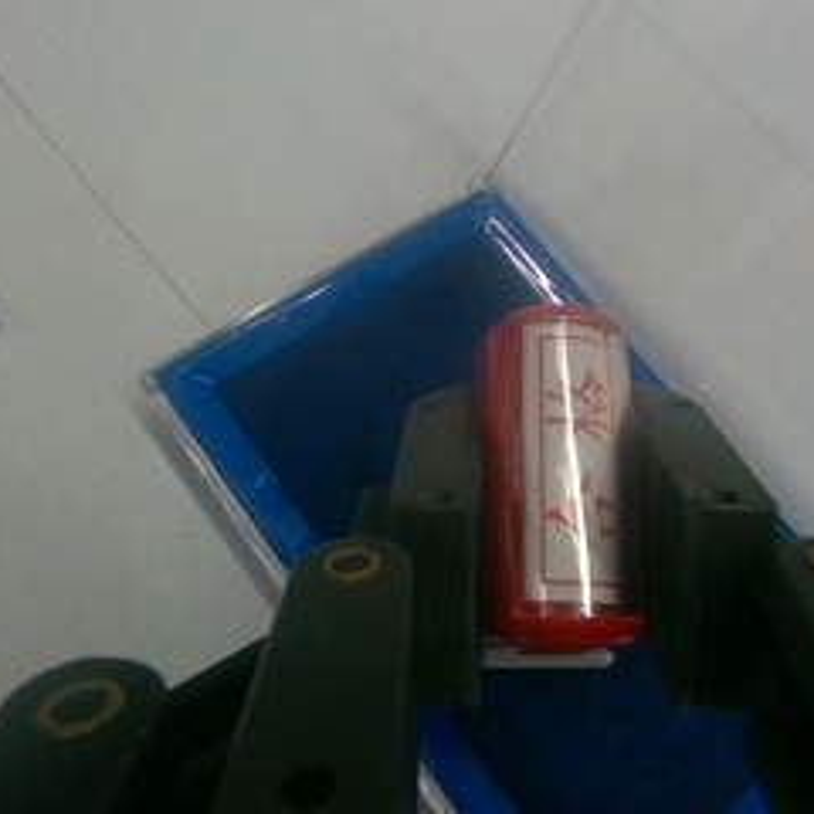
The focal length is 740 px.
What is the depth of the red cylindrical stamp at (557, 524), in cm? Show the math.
Actual size ≈ 4.3 cm
Endpoints: (549, 306), (563, 648)
Size in pixels = √((563 - 549)² + (648 - 306)²) = 342 px
Depth = focal length · actual size / size in pixels = 740 · 4.3 / 342 = 9.3 cm
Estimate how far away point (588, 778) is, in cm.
12.5
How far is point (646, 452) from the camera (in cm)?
8.9
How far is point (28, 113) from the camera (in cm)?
17.4
